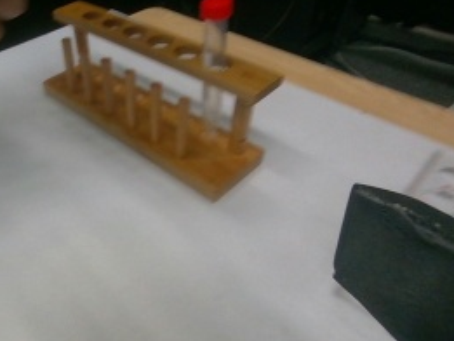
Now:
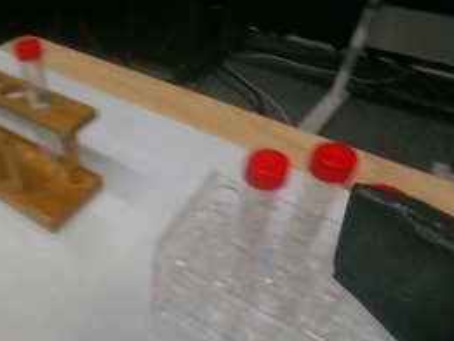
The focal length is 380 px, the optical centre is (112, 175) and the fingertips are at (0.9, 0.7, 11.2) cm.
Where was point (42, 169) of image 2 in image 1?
[201, 137]
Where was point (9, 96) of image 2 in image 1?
[181, 57]
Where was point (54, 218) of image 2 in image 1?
[217, 187]
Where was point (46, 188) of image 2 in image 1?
[207, 156]
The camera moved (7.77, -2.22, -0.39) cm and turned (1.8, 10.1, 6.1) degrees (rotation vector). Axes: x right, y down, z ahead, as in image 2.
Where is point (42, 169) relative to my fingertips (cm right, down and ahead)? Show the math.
In image 1: (201, 137)
Lens distortion: small
With the camera's turn undone = (201, 137) rotated by (-1.8, -10.1, -6.1) degrees = (129, 144)
Parallax in x = 129 - 42 = 87 px
Pixels from centre = 129 - 112 = 17 px
Depth = (focal length · move right - pixels from centre · move ahead) / parallax = (380 · 7.77 - 17 · (-0.39)) / 87 = (2952.6 - (-6.63)) / 87 = 2959.23 / 87 = 34.0 cm
Right of the camera = (x - centre x) · depth / focal length = (42 - 112) · 34.0 / 380 = -6.3 cm
Down from the camera = (y - centre y) · depth / focal length = (169 - 175) · 34.0 / 380 = -0.5 cm
Offset = (right, down, depth) - fingertips = (-6.3, -0.5, 34.0) - (0.9, 0.7, 11.2) = (-7.2, -1.2, 22.8) cm
Between the fingers? no
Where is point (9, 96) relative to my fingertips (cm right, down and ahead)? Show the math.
In image 1: (181, 57)
Lens distortion: small
With the camera's turn undone = (181, 57) rotated by (-1.8, -10.1, -6.1) degrees = (101, 68)
Parallax in x = 101 - 9 = 92 px
Pixels from centre = 101 - 112 = -11 px
Depth = (focal length · move right - pixels from centre · move ahead) / parallax = (380 · 7.77 - (-11) · (-0.39)) / 92 = (2952.6 - 4.29) / 92 = 2948.31 / 92 = 32.0 cm
Right of the camera = (x - centre x) · depth / focal length = (9 - 112) · 32.0 / 380 = -8.7 cm
Down from the camera = (y - centre y) · depth / focal length = (96 - 175) · 32.0 / 380 = -6.7 cm
Offset = (right, down, depth) - fingertips = (-8.7, -6.7, 32.0) - (0.9, 0.7, 11.2) = (-9.6, -7.4, 20.8) cm
Between the fingers? no
